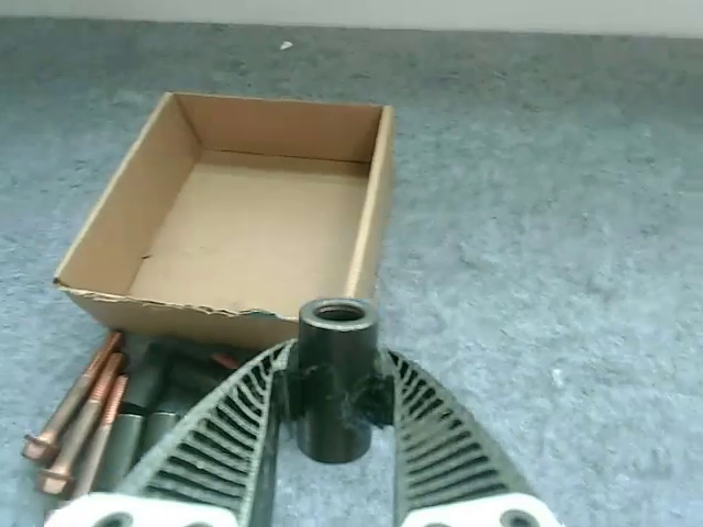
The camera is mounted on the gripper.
I need the depth offset of the point at [81, 41] relative to the point at [555, 112], please. Use a full sentence.
The distance from the camera to the point at [81, 41] exceeds that to the point at [555, 112] by 10.9 cm.

Depth estimate for the box seen at [374, 187], please. Use a full sentence.
The distance between the lens and the box seen at [374, 187] is 26.5 cm.

From where this photo was taken, how far away is the sleeve seen at [337, 331]? Use a full sentence.
The sleeve seen at [337, 331] appears at a camera distance of 10.5 cm.

Please estimate how far the point at [81, 41] lies from the carpet seen at [549, 220]. Use a full sentence.
The distance separating the point at [81, 41] and the carpet seen at [549, 220] is roughly 45.6 cm.

Relative to the camera, is the point at [151, 32] farther off than the point at [20, 172]? Answer yes or no.
Yes.

How far does the sleeve seen at [337, 331] sit from the box seen at [374, 187]? Use a full sentence.
The direct distance between the box seen at [374, 187] and the sleeve seen at [337, 331] works out to 17.0 cm.

